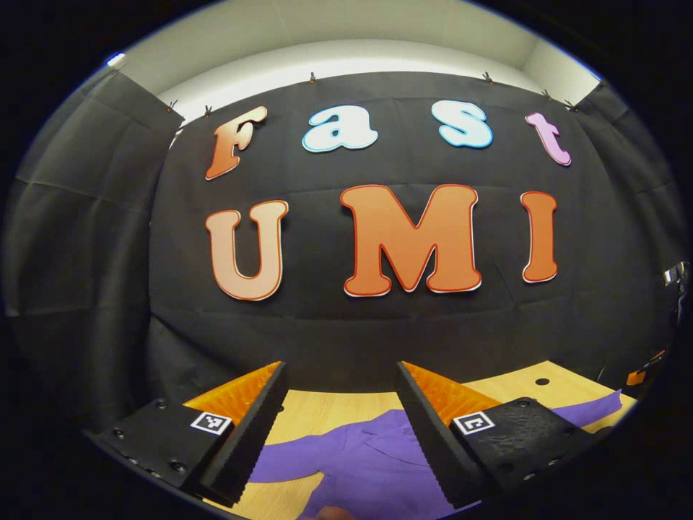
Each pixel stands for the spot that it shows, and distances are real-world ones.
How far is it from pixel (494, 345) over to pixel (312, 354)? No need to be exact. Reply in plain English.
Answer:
Close to 0.59 m.
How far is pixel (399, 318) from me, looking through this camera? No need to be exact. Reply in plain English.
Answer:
Its depth is about 0.62 m.
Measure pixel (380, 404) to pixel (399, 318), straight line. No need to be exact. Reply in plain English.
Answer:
That's roughly 0.32 m.
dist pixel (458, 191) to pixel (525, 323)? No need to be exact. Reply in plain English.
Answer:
Straight line: 0.53 m.
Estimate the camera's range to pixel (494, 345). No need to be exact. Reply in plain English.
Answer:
Around 0.59 m.
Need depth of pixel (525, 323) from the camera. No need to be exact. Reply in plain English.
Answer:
I'd say 0.56 m.
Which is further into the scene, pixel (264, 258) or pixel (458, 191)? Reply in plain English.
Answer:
Pixel (264, 258) is more distant.
